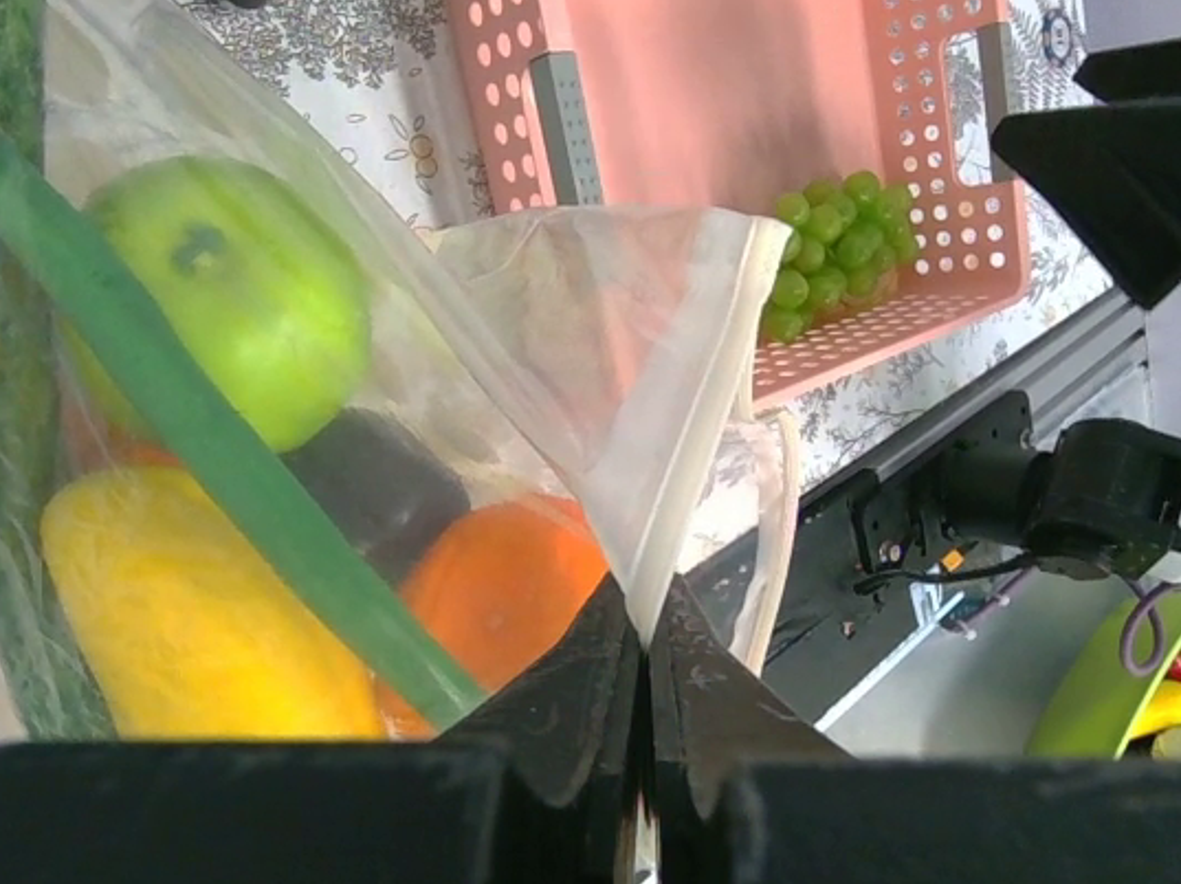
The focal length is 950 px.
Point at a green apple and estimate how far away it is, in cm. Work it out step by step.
Pixel: (247, 271)
Opposite edges: (165, 162), (345, 401)
Span in pixels = √((345 - 165)² + (401 - 162)²) = 299 px
Actual span ≈ 7.3 cm
Distance = focal length × actual span / span in pixels = 950 × 7.3 / 299 = 23.2 cm
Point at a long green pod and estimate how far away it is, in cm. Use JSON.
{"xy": [67, 258], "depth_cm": 22.3}
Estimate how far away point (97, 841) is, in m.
0.032
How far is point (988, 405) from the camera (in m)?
0.651
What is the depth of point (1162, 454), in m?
0.514
